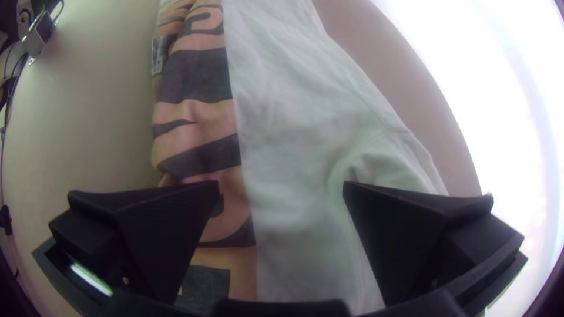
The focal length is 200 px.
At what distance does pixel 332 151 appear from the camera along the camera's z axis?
120 mm

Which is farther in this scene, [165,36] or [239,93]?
[165,36]

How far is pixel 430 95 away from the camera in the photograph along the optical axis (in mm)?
231

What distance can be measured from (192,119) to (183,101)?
0.017 m

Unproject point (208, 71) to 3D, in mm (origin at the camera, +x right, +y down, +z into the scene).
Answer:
(-50, -43, 127)

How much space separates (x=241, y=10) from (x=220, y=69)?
0.250ft

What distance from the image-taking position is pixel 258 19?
6.30 inches

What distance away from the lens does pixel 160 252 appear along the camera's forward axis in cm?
5.2

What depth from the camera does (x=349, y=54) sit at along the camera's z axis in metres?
0.217

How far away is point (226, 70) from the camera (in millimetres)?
131

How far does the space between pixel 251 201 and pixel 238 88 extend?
7.2 cm

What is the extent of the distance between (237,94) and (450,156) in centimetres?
27.1

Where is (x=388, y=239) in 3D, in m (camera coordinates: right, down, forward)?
(0.041, 0.041, 0.063)

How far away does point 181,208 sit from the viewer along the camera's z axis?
0.223 feet

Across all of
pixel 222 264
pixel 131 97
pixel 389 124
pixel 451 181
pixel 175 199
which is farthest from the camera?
pixel 451 181

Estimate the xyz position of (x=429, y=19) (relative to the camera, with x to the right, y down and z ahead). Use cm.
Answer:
(37.2, -29.2, 34.4)

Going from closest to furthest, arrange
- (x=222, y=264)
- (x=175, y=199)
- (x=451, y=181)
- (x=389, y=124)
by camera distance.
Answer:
(x=175, y=199) < (x=222, y=264) < (x=389, y=124) < (x=451, y=181)

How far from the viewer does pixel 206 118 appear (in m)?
0.104

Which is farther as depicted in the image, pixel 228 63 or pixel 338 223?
pixel 228 63

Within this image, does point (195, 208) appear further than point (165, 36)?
No

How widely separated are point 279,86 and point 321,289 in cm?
14.5

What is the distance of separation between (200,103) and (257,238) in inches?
3.31

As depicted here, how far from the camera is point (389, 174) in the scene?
10.6 centimetres
